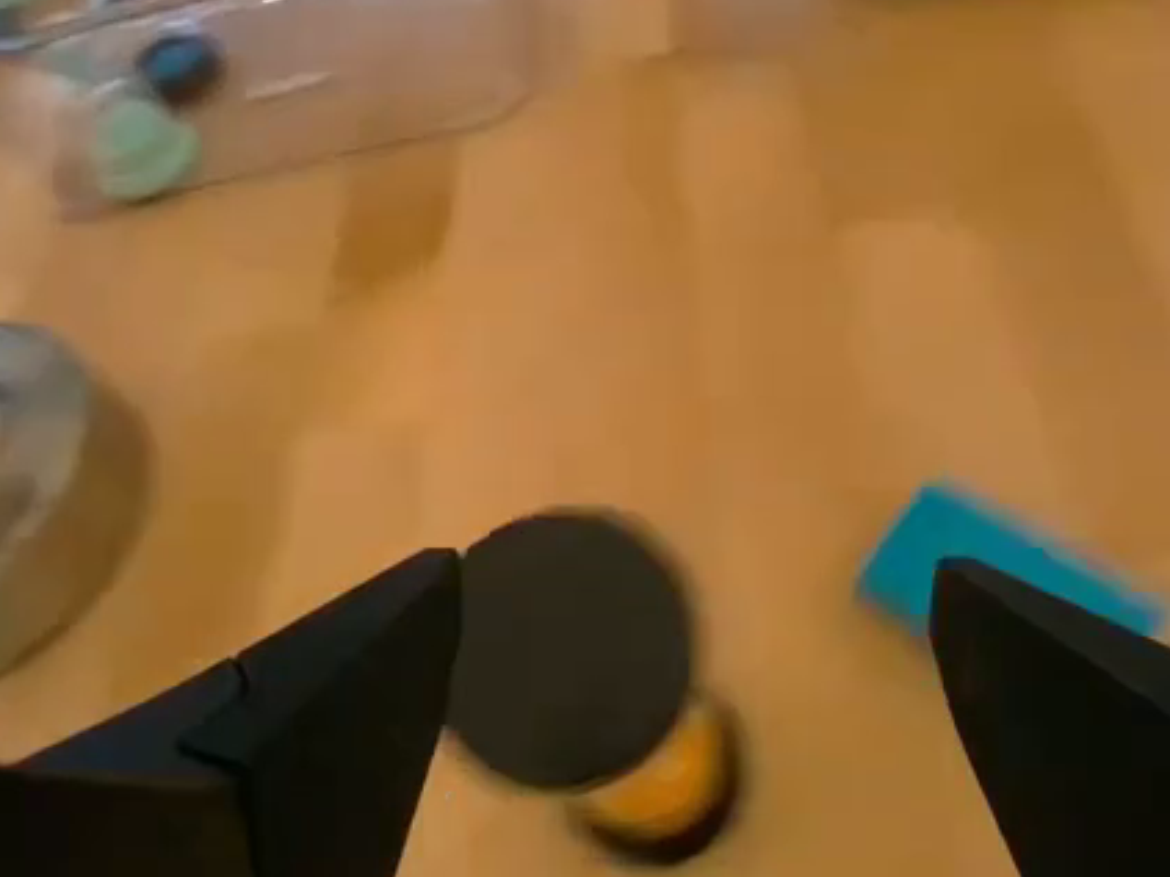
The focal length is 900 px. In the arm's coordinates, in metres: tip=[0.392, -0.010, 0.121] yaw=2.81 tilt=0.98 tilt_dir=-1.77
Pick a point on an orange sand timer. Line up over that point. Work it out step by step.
Orange sand timer: at (579, 676)
Where the gripper would land: (758, 823)
Gap right in the picture ~ -0.020 m
Gap up in the picture ~ 0.000 m
Picture right, in the arm's axes = (cos(yaw), sin(yaw)) = (cos(2.81), sin(2.81)) = (-0.946, 0.326)
Picture up, in the arm's axes = (-sin(yaw), cos(yaw)) = (-0.326, -0.946)
Move = gap right * picture right + gap up * picture up = -0.020 * (-0.946, 0.326) + 0.000 * (-0.326, -0.946) = (0.019, -0.007) m
New position = tip + move = (0.392, -0.010) + (0.019, -0.007) = (0.411, -0.017) m
Distance to move = sqrt(0.019**2 + (-0.007)**2) = 0.02025 m
Lined up already (within 0.02 m)? 0.02025 >= 0.02, so no
